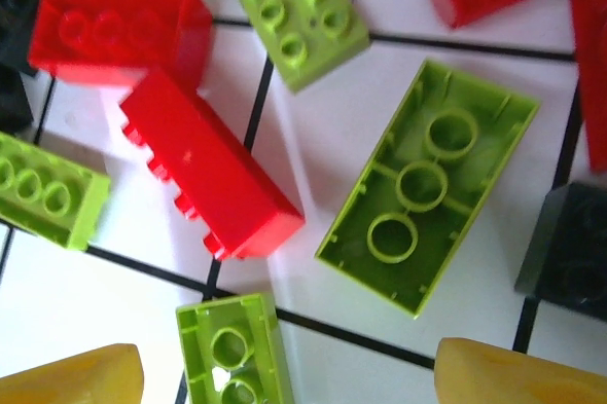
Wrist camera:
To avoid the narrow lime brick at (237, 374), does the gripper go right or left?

Right.

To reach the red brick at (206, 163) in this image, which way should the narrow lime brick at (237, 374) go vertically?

Up.

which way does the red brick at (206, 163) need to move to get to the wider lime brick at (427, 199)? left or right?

Right.

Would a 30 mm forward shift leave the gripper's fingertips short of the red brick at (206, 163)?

Yes.

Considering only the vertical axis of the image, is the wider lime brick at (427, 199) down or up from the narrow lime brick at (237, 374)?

Up.

